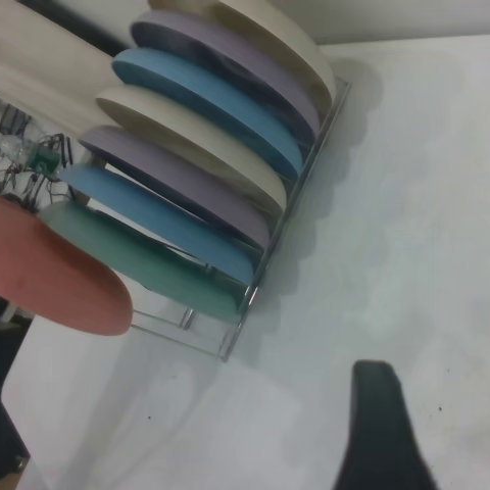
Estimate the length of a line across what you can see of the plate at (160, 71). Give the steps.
True size ≈ 16.5 cm
Edges: (123, 51), (302, 157)
Size in the image = √((302 − 123)² + (157 − 51)²) = 208 px
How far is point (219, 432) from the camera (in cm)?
56.3
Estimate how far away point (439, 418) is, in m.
0.41
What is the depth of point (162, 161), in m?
0.45
